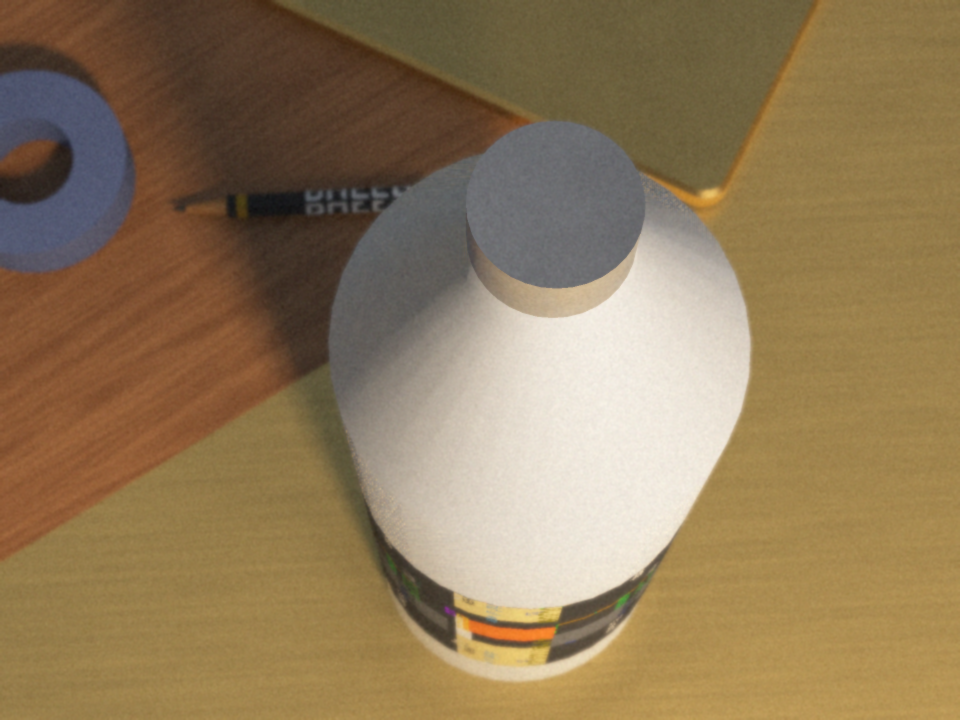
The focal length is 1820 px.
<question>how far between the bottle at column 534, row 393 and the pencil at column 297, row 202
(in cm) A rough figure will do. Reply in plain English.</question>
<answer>Measured point to point, the bottle at column 534, row 393 and the pencil at column 297, row 202 are 31 cm apart.</answer>
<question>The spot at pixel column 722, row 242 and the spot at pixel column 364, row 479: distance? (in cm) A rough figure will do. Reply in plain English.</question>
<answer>Measured point to point, the spot at pixel column 722, row 242 and the spot at pixel column 364, row 479 are 26 cm apart.</answer>
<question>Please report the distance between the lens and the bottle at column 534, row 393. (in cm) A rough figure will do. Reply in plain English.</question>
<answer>The range from the camera to the bottle at column 534, row 393 is 33 cm.</answer>
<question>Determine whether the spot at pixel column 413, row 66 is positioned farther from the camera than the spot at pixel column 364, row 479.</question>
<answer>Yes</answer>
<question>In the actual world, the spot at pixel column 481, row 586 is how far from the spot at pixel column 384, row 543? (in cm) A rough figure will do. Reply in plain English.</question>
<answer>From the spot at pixel column 481, row 586 to the spot at pixel column 384, row 543 it is 5 cm.</answer>
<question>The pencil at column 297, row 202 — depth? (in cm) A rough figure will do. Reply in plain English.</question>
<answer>From the viewpoint of this photo, the pencil at column 297, row 202 is 63 cm away.</answer>
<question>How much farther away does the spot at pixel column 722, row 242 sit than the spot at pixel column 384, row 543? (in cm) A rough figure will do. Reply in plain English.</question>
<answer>In this image, the spot at pixel column 722, row 242 is behind the spot at pixel column 384, row 543 by roughly 17 cm.</answer>
